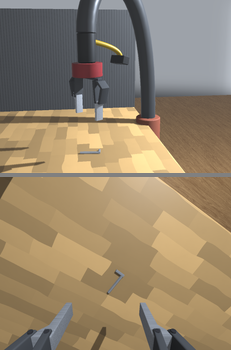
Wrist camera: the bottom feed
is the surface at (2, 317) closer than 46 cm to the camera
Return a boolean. True
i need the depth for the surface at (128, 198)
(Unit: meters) Approximately 0.213 m
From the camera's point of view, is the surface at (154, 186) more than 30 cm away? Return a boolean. False
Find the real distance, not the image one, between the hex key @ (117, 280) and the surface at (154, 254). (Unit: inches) Approximately 3.9 in
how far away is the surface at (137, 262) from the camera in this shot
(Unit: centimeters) Approximately 24.4 cm
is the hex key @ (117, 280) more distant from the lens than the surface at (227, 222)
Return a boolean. False
